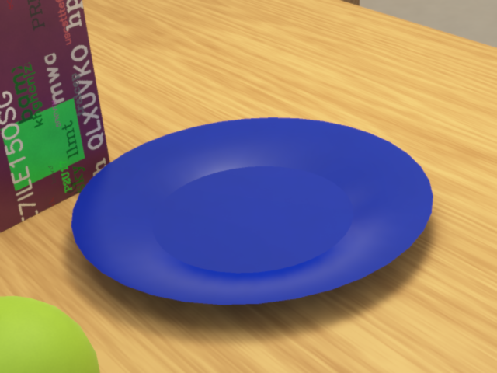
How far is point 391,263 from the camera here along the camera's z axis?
451mm

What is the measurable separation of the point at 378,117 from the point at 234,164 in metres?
0.113

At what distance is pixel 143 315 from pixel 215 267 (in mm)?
46

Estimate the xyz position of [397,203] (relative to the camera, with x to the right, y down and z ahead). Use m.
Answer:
(0.079, 0.009, 0.476)

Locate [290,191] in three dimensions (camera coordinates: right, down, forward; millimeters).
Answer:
(24, 3, 513)

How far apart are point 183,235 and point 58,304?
7.7 centimetres

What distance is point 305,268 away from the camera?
1.437 feet

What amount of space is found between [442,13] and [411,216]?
2.641m

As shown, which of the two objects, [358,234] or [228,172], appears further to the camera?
[228,172]

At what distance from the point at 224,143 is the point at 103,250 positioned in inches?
5.13

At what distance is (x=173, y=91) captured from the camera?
660 millimetres

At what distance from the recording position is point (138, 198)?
509 mm

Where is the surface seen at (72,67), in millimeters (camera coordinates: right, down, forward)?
(-99, -67, 506)

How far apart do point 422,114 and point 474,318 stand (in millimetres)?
216

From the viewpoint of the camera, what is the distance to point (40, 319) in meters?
0.330

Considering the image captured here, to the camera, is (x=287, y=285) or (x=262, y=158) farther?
(x=262, y=158)

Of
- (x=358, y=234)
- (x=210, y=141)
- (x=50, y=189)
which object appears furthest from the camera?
(x=210, y=141)

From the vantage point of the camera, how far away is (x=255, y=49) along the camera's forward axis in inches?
28.40

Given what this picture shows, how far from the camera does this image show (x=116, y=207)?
0.497 m

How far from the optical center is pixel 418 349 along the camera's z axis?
1.291 ft

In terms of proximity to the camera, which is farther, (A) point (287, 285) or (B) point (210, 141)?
(B) point (210, 141)

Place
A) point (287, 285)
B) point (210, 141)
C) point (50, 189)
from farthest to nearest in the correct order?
1. point (210, 141)
2. point (50, 189)
3. point (287, 285)

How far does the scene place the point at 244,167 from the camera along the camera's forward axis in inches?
21.33
